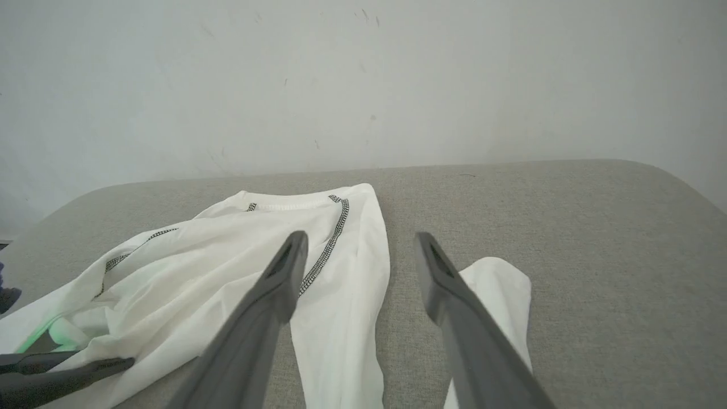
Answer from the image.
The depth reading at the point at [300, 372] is 7.9 inches.
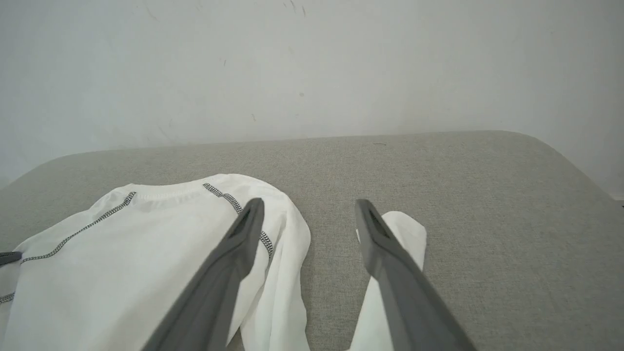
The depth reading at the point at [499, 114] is 20.1 inches.
